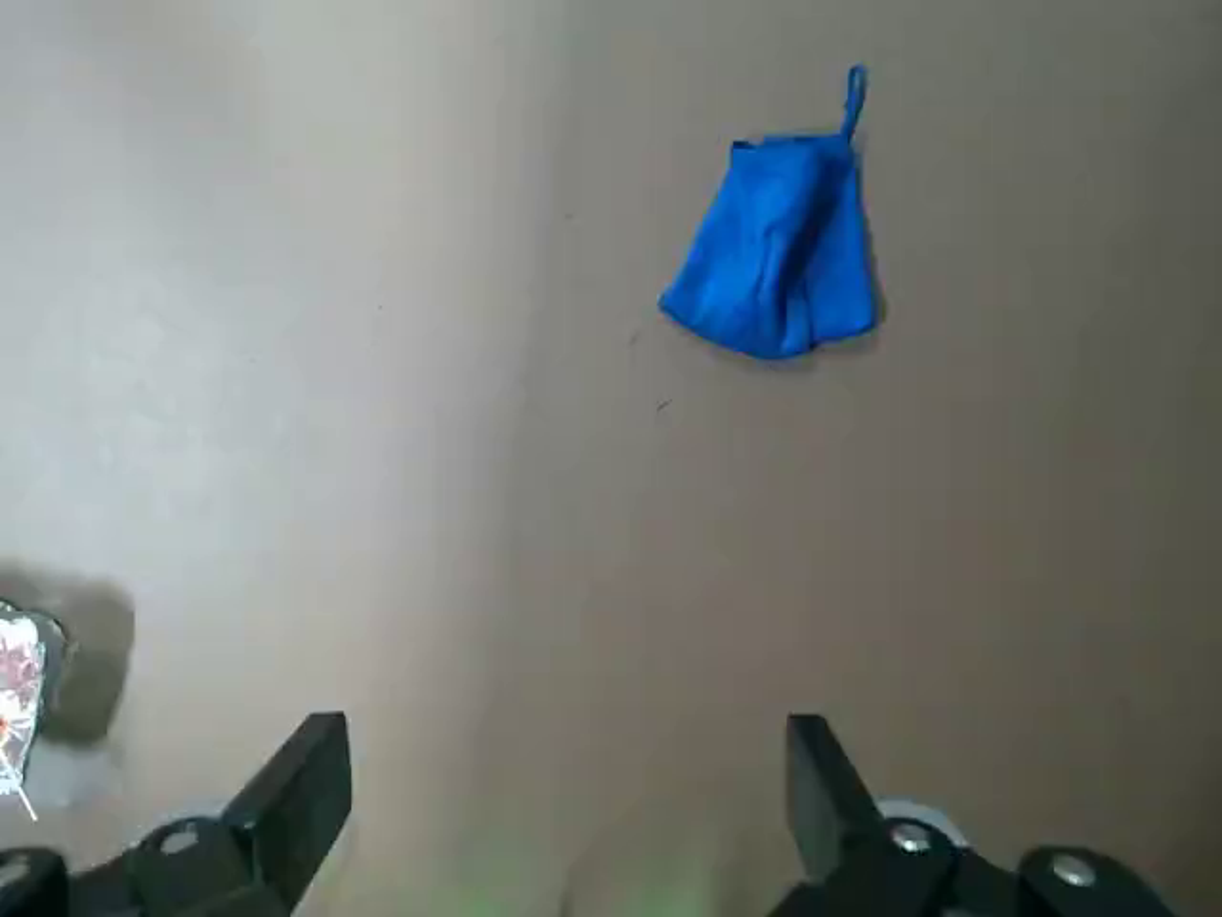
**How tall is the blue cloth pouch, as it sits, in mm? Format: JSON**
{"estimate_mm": 26}

